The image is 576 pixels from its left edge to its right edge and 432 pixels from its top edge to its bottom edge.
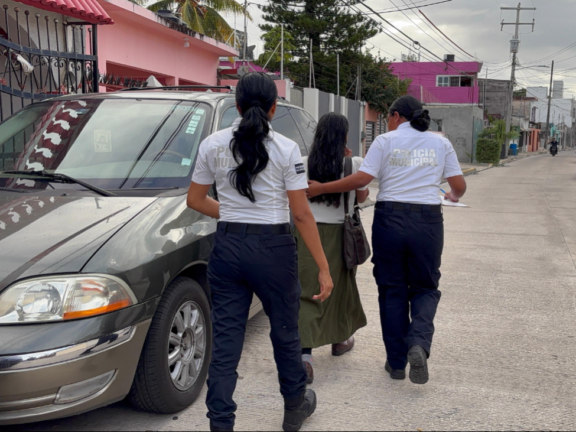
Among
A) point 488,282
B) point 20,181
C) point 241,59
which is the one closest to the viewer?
point 20,181

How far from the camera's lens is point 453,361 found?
14.0 feet

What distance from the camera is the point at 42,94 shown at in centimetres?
728

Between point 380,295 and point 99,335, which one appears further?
point 380,295

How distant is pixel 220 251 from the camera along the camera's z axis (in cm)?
291

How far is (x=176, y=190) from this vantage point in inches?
146

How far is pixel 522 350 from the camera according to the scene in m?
4.46

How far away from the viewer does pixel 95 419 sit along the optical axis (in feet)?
11.0

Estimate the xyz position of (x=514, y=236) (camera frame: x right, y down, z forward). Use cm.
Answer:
(353, 32, 943)

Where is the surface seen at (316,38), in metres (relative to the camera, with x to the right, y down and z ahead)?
(1.39, -8.47, 29.47)

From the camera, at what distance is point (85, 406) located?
9.26ft

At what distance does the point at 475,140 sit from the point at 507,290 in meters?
31.0

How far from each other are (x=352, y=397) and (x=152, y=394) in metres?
1.21

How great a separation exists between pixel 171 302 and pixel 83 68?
5620 millimetres

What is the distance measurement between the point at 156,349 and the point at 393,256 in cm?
156

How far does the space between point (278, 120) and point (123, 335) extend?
263 cm

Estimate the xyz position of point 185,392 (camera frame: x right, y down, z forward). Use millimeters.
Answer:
(-559, 963, 3402)

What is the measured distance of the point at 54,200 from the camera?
3527 millimetres

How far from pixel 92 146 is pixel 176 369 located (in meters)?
1.67

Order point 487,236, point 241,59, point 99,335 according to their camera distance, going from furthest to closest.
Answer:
point 241,59 → point 487,236 → point 99,335

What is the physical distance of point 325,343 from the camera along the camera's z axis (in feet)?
13.0

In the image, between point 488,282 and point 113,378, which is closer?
point 113,378
